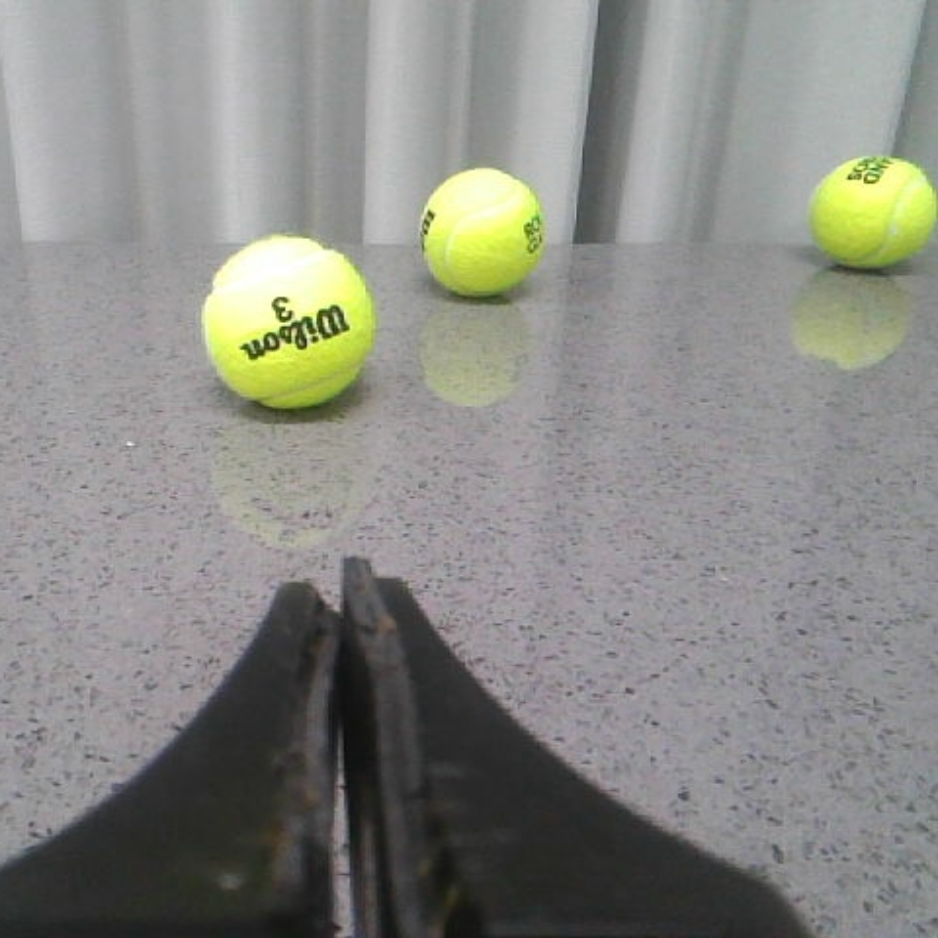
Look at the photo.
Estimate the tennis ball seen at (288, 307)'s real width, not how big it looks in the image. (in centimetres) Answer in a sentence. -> The tennis ball seen at (288, 307) is approximately 6.5 centimetres in width.
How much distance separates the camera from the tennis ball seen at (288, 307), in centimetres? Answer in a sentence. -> In this image, the depth of the tennis ball seen at (288, 307) is roughly 36.1 centimetres.
